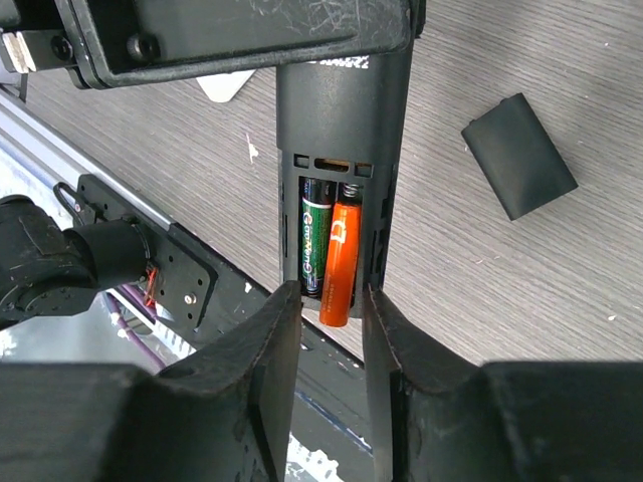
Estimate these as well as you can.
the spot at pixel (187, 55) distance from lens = 12.1 centimeters.
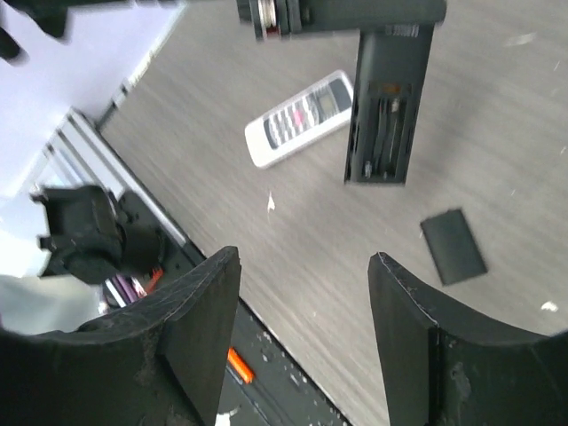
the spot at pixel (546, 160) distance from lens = 31.1 centimeters.
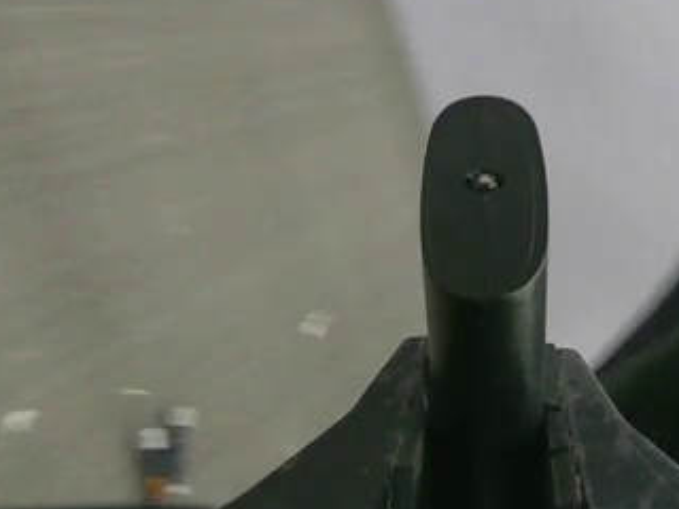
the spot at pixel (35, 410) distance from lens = 40.8 centimeters.
